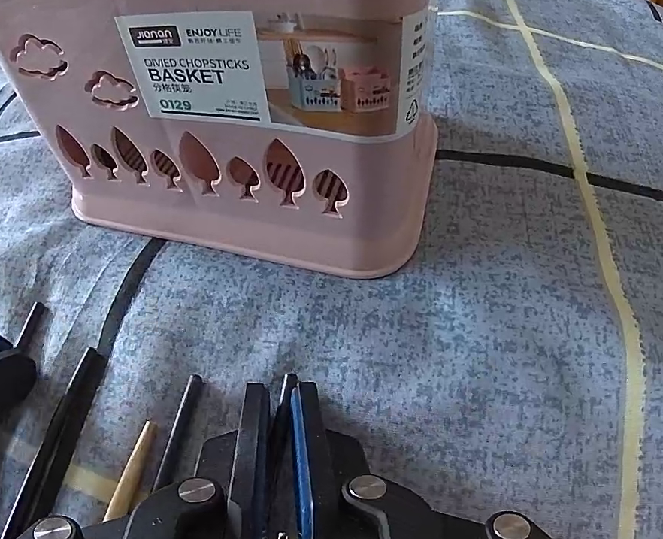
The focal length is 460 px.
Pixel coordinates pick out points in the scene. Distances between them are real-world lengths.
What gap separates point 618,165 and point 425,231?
10.7cm

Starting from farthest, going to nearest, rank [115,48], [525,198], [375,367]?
[525,198]
[375,367]
[115,48]

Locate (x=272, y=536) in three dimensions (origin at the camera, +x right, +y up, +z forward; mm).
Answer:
(-13, -67, 102)

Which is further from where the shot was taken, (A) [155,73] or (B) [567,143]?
(B) [567,143]

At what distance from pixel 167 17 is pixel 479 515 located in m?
0.144

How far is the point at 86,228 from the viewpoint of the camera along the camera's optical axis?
0.555 ft

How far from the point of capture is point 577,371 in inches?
4.89

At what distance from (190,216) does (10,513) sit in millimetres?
118

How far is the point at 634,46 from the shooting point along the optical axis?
10.17 inches

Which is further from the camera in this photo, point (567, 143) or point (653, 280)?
point (567, 143)

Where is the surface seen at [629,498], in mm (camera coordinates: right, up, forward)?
(87, -63, 100)

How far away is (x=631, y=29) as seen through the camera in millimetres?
275

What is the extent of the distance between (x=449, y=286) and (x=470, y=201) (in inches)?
1.58

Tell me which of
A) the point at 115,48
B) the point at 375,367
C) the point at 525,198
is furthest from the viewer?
the point at 525,198

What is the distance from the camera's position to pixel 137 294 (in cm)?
14.7

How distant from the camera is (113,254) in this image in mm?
159

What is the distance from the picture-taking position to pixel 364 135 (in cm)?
11.0

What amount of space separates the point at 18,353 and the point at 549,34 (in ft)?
1.118

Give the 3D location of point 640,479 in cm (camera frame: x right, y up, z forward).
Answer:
(9.2, -5.9, 10.2)

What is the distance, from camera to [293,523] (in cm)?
10.5

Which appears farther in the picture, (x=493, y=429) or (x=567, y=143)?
(x=567, y=143)

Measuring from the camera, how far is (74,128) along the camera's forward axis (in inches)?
5.32

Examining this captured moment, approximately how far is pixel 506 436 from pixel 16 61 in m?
0.186
